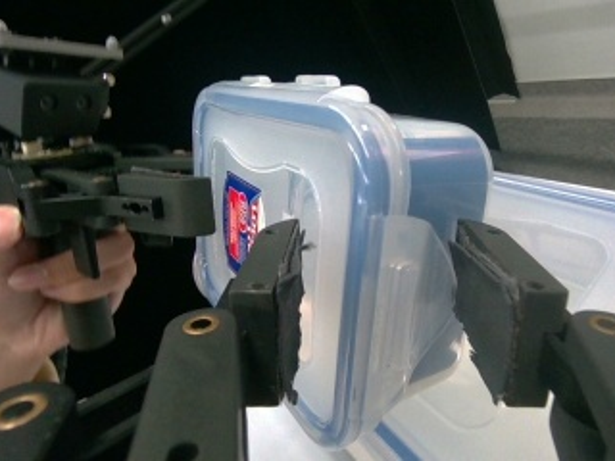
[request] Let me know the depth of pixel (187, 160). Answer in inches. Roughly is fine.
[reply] 9 in
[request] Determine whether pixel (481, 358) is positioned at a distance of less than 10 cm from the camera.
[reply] Yes
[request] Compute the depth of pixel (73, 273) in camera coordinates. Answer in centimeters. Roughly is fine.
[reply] 24 cm
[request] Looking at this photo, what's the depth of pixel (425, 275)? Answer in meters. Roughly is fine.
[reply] 0.10 m
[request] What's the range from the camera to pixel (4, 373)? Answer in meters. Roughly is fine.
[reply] 0.27 m
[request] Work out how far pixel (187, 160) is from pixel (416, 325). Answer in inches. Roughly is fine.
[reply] 6 in
